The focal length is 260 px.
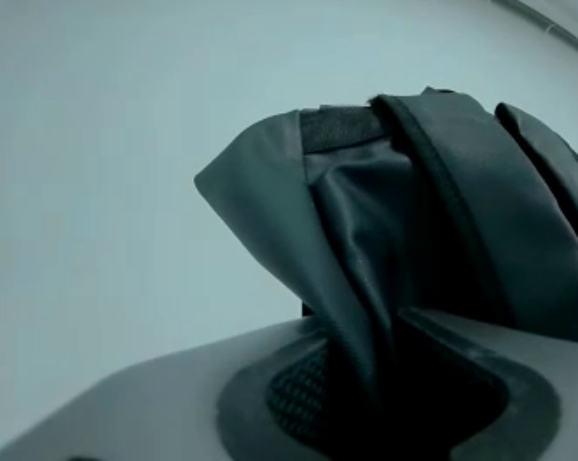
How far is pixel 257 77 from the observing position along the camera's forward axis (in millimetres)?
662

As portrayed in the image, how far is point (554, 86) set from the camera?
30.59 inches

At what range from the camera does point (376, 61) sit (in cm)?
70.3

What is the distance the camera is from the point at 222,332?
53.9 cm

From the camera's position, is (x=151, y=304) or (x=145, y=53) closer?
(x=151, y=304)

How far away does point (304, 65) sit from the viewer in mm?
681

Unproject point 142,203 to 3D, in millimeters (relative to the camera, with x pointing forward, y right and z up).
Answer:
(579, -321, 49)

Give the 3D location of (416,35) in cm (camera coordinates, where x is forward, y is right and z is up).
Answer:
(74.9, 44.5, 74.7)

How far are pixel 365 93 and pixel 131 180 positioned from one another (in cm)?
64.5

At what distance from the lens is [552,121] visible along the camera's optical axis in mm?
721

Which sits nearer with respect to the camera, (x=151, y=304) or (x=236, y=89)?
(x=151, y=304)

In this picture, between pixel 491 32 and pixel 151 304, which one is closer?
pixel 151 304

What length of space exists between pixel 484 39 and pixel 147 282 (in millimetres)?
1550

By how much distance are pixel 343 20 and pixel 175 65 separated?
57.8 cm

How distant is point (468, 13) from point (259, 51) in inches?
44.56

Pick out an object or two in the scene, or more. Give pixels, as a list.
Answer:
- backpack (446, 226)

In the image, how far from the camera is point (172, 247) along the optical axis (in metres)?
0.564

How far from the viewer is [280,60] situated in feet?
2.235
